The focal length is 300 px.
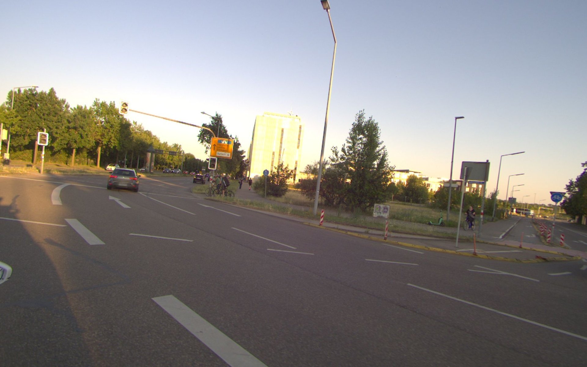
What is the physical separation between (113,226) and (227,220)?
4.45m

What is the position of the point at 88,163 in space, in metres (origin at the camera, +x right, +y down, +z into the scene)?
(-51.03, -6.76, 74.77)

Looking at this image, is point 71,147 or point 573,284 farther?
point 71,147

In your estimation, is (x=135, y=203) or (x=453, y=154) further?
(x=453, y=154)

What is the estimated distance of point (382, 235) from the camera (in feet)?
43.4

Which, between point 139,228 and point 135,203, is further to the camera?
point 135,203

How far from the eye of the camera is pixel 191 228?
8913 mm

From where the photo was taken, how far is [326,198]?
1043 inches

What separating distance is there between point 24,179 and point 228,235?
17239mm

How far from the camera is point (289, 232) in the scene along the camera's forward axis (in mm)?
10643

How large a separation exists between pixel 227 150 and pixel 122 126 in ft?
166

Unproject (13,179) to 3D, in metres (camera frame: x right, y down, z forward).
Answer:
(-16.41, -0.70, 17.59)

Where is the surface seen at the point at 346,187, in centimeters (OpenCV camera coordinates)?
(410, -28, 2372)

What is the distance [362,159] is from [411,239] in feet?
37.0

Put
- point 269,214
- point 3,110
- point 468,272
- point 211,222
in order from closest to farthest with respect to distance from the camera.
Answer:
point 468,272
point 211,222
point 269,214
point 3,110

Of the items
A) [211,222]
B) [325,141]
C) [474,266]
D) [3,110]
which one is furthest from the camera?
[3,110]

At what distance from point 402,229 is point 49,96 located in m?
52.5

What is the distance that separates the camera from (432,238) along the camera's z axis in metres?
14.5

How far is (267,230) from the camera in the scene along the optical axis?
10.4m

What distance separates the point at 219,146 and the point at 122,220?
16.4 m

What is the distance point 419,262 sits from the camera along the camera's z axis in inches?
321

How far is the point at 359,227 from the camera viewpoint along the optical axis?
14.9 m

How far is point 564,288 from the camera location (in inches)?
289
